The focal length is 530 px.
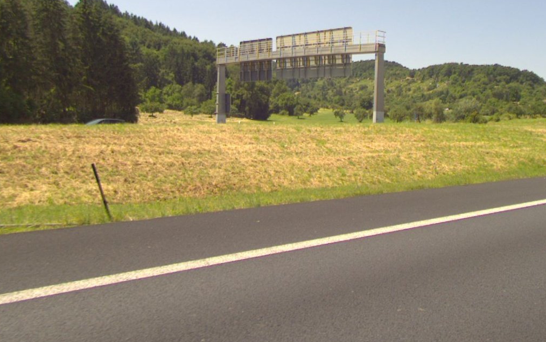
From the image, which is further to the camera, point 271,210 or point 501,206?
point 501,206

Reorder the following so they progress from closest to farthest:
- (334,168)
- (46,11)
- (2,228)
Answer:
(2,228) < (334,168) < (46,11)

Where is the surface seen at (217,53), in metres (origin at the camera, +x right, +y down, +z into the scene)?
(-5.80, -11.75, 54.96)

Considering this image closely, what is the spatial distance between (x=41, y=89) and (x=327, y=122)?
5801 centimetres

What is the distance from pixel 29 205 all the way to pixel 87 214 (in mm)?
2562

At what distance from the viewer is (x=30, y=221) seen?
8.72 m

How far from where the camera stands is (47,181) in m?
12.5

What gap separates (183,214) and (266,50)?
142ft

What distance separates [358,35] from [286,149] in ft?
85.0

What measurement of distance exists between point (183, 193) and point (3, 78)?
61.2 m

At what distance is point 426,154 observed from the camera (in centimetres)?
2342

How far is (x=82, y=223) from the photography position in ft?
29.3

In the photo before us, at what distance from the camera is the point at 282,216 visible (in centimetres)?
947

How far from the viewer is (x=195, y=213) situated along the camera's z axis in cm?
973

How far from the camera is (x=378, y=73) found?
136 ft

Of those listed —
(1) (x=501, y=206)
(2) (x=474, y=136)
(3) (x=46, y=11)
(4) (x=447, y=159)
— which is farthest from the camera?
(3) (x=46, y=11)

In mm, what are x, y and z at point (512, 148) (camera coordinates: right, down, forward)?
(13054, -1207, 29235)

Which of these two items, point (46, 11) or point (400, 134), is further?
point (46, 11)

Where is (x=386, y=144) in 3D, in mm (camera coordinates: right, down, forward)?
(5057, -1122, 23780)

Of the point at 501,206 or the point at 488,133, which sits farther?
the point at 488,133

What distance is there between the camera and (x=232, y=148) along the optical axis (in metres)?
18.3

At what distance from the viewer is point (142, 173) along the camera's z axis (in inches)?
566

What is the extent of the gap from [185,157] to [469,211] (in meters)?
8.96
